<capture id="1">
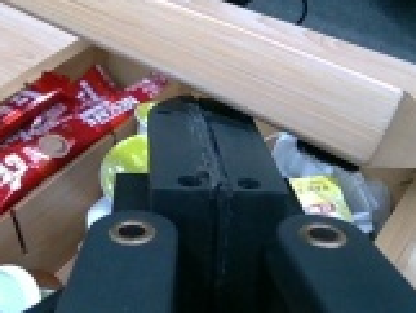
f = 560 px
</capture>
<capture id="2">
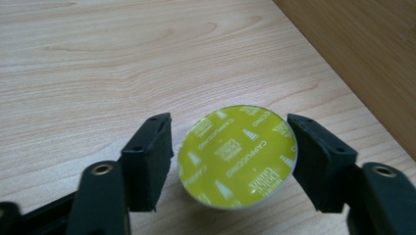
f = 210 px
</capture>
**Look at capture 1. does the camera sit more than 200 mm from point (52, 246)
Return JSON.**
{"estimate": true}

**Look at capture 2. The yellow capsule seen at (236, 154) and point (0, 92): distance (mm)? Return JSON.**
{"estimate_mm": 157}

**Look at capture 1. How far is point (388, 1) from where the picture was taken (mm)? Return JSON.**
{"estimate_mm": 1826}

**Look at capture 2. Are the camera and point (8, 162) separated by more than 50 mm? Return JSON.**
{"estimate": true}

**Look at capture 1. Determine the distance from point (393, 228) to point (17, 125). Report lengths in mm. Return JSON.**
{"estimate_mm": 195}

